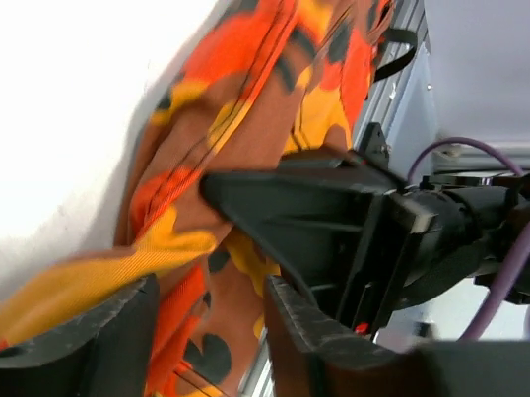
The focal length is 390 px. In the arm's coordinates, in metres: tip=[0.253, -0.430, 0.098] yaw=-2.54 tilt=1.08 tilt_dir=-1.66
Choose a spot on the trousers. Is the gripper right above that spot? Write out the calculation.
Trousers: pixel (211, 158)
Spot straight below the gripper: (167, 274)
Gap right in the picture: about 0.021 m
Gap up in the picture: about 0.050 m
Picture right, in the arm's axes = (cos(yaw), sin(yaw)) = (cos(-2.54), sin(-2.54)) = (-0.824, -0.566)
Picture up, in the arm's axes = (-sin(yaw), cos(yaw)) = (0.566, -0.824)
Move = gap right * picture right + gap up * picture up = 0.021 * (-0.824, -0.566) + 0.050 * (0.566, -0.824) = (0.011, -0.053) m
New position = tip + move = (0.253, -0.430) + (0.011, -0.053) = (0.264, -0.483) m
Length of the move = sqrt(0.011^2 + (-0.053)^2) = 0.054 m
Lined up (within 0.02 m)? 0.054 >= 0.02, so no
